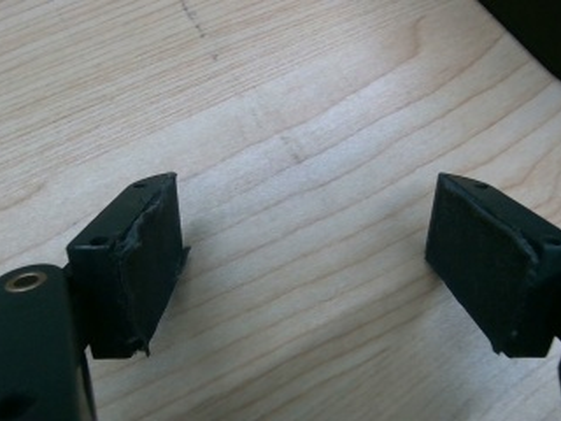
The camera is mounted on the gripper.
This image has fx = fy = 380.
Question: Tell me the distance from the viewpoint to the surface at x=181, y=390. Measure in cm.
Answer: 9.1 centimetres.

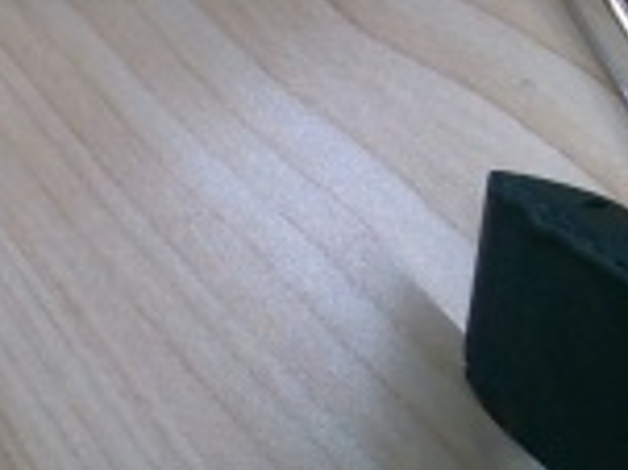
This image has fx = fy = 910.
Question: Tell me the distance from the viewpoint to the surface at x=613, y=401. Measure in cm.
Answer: 7.9 centimetres.

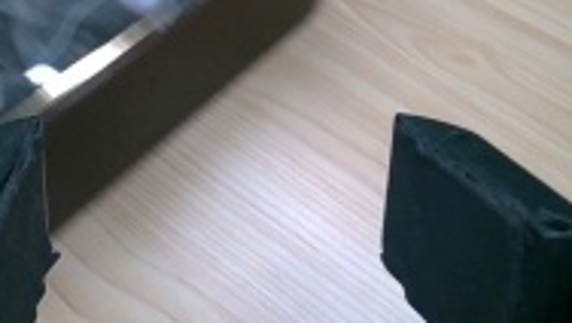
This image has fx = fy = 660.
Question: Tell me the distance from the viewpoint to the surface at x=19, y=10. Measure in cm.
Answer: 21.1 centimetres.

